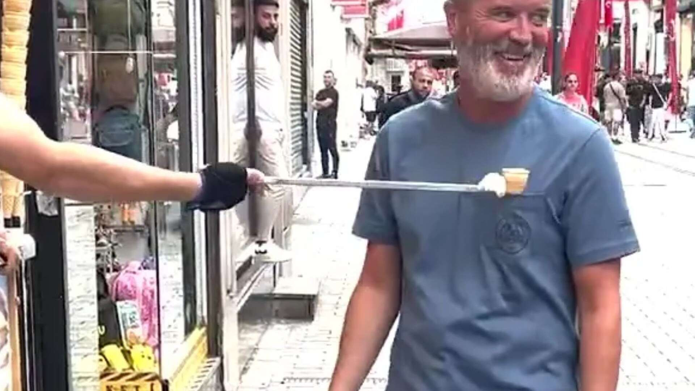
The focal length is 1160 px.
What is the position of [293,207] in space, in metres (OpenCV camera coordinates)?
(-0.57, 0.12, 12.07)

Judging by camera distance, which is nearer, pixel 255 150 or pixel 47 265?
pixel 47 265

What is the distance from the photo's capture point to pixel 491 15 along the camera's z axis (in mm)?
2307

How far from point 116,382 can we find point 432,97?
7.02ft

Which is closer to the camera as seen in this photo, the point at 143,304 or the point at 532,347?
the point at 532,347

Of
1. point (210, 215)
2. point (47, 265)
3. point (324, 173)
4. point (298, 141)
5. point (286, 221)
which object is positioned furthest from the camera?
point (324, 173)

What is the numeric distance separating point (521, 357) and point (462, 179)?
1.22 feet

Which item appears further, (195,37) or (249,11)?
(249,11)

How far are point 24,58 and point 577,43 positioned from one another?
30.1 feet

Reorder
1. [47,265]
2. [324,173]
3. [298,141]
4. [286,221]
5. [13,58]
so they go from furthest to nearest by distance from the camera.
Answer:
1. [324,173]
2. [298,141]
3. [286,221]
4. [47,265]
5. [13,58]

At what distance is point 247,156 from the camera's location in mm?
7992

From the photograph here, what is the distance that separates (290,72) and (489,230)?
997cm

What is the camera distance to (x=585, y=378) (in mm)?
2283

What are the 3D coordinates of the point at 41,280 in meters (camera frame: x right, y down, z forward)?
(-0.92, 0.25, 3.47)

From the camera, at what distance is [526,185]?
225cm

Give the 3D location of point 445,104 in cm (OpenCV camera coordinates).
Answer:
(21, -19, 244)

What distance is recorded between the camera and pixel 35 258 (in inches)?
135

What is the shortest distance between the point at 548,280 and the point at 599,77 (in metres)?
33.3

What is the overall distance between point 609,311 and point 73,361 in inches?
82.8

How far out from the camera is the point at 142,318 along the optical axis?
4773 mm

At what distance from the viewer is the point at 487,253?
7.53 feet

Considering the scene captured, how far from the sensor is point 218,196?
219 cm

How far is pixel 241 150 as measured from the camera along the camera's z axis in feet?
25.5
